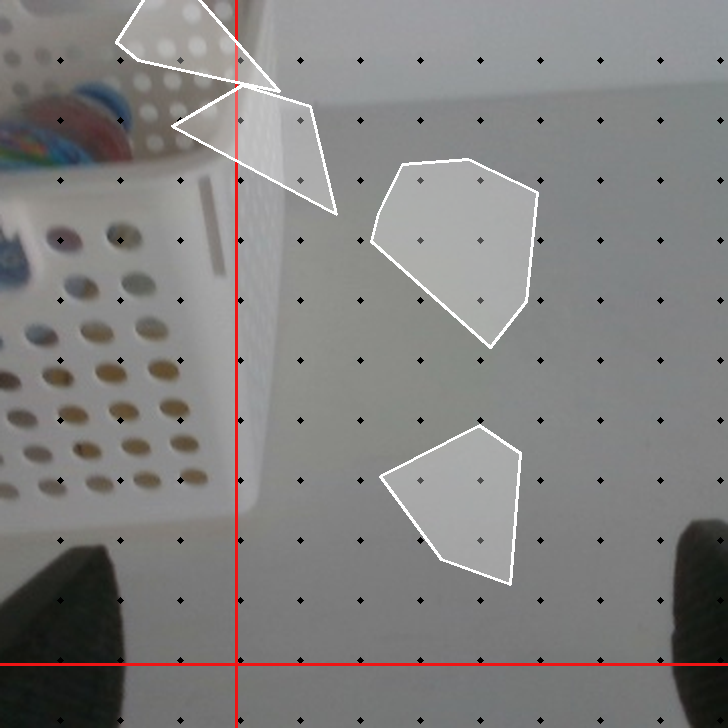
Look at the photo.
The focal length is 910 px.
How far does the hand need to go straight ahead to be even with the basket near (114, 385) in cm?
Close to 15.1 centimetres.
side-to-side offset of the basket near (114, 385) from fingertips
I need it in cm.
Should be 8.2 centimetres to the left.
